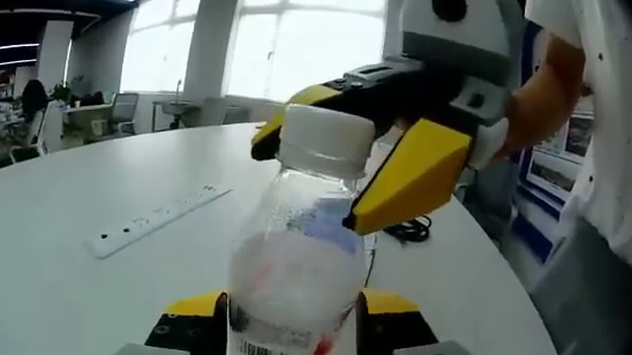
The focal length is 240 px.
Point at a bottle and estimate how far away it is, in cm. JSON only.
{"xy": [291, 281], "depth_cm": 7.3}
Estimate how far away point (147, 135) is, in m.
0.82
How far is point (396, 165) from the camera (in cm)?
7.2
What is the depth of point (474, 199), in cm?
169.9
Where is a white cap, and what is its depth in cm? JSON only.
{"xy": [322, 141], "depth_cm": 6.9}
